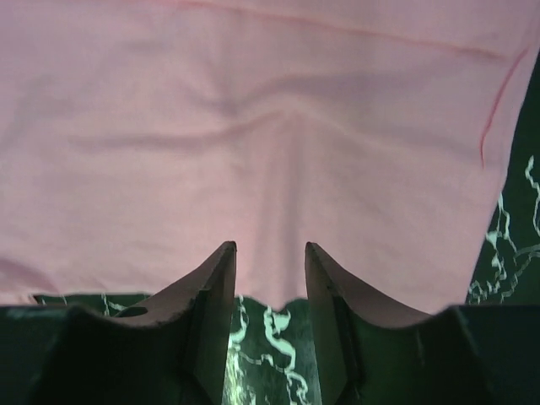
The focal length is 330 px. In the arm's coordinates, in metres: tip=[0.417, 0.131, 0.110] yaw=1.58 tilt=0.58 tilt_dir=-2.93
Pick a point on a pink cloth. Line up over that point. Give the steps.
Pink cloth: pixel (171, 128)
Where the gripper would land: (289, 193)
Gap right in the picture ~ -0.084 m
Gap up in the picture ~ 0.046 m
Picture right, in the arm's axes = (cos(yaw), sin(yaw)) = (cos(1.58), sin(1.58)) = (-0.009, 1.000)
Picture up, in the arm's axes = (-sin(yaw), cos(yaw)) = (-1.000, -0.009)
Move = gap right * picture right + gap up * picture up = -0.084 * (-0.009, 1.000) + 0.046 * (-1.000, -0.009) = (-0.045, -0.084) m
Goal = tip + move = (0.417, 0.131) + (-0.045, -0.084) = (0.372, 0.047) m
Distance to move = sqrt((-0.045)**2 + (-0.084)**2) = 0.095 m
Lined up before moving (within 0.02 m)? 0.095 >= 0.02, so no
